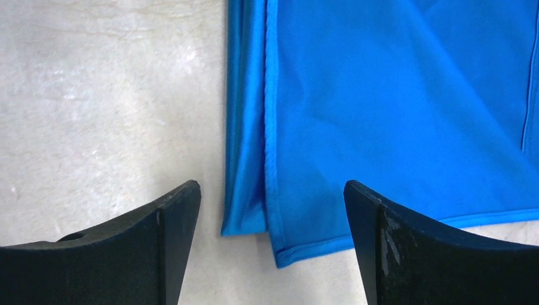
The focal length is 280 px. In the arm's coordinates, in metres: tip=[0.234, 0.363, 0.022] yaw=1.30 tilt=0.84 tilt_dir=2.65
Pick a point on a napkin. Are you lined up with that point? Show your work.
Napkin: pixel (394, 114)
Where the gripper would land, going straight down: (269, 183)
Offset right in the image ≈ 0.083 m
Offset up in the image ≈ 0.040 m
Image right, in the arm's axes = (cos(yaw), sin(yaw)) = (cos(1.30), sin(1.30)) = (0.267, 0.964)
Image up, in the arm's axes = (-sin(yaw), cos(yaw)) = (-0.964, 0.267)
Move = offset right · image right + offset up · image up = 0.083 · (0.267, 0.964) + 0.040 · (-0.964, 0.267) = (-0.016, 0.091) m
Target = tip + move = (0.234, 0.363) + (-0.016, 0.091) = (0.218, 0.454) m
Distance to move = √((-0.016)² + 0.091²) = 0.092 m
Lined up (within 0.02 m)? 0.092 ≥ 0.02, so no
